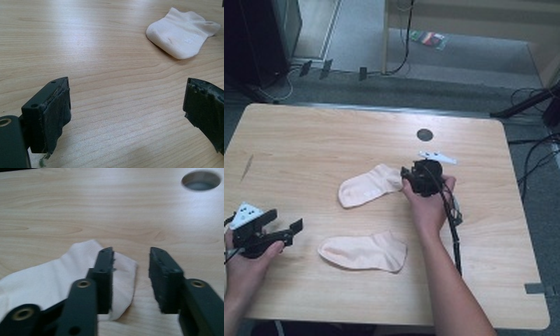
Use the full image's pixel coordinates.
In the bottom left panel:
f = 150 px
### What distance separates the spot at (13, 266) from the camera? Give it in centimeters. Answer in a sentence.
The spot at (13, 266) lies at roughly 20.7 cm from the camera.

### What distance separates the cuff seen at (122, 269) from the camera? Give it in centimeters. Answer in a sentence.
The cuff seen at (122, 269) lies at roughly 16.0 cm from the camera.

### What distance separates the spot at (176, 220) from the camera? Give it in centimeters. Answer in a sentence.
The spot at (176, 220) lies at roughly 17.8 cm from the camera.

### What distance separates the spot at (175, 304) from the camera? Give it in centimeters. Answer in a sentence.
The spot at (175, 304) lies at roughly 6.7 cm from the camera.

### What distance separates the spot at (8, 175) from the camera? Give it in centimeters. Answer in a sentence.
The spot at (8, 175) lies at roughly 39.8 cm from the camera.

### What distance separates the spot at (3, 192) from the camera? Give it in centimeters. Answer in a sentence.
The spot at (3, 192) lies at roughly 35.1 cm from the camera.

